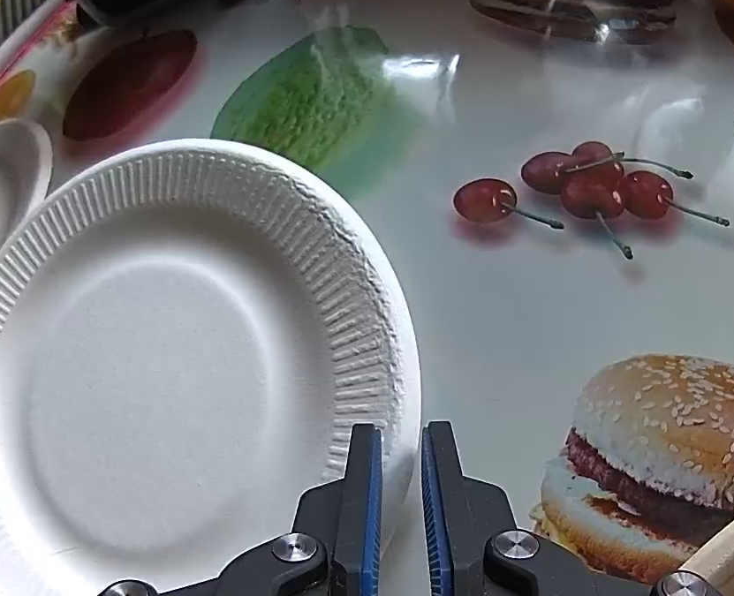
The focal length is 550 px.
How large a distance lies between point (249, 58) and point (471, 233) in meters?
0.142

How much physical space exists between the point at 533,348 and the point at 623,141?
0.082 m

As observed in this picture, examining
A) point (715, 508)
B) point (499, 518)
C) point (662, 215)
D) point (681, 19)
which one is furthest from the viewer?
point (681, 19)

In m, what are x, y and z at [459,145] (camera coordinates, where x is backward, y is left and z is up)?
(-0.179, -0.031, 0.052)

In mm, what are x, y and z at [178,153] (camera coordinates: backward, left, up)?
(-170, 63, 48)

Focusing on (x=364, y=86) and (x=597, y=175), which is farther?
(x=364, y=86)

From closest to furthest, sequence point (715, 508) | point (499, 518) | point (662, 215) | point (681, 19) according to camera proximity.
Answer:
point (499, 518)
point (715, 508)
point (662, 215)
point (681, 19)

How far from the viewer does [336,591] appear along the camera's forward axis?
0.073m

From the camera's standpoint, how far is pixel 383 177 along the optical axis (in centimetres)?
17.9

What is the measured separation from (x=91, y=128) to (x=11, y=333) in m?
0.120

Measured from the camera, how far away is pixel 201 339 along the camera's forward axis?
0.160m

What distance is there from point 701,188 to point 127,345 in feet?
0.635

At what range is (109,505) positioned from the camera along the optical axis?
0.146 m

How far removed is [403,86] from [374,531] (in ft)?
0.542

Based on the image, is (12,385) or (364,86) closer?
(12,385)

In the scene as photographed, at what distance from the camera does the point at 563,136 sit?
0.560ft

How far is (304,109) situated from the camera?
20.4 cm

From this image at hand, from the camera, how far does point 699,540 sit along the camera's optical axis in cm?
10.8

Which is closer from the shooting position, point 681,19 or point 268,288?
point 268,288

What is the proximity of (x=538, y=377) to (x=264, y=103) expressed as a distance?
0.501ft

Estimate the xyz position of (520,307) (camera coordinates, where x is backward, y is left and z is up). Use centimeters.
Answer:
(-14.8, -4.3, -0.3)

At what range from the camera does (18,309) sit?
6.84 inches

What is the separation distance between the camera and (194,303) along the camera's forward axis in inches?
6.48
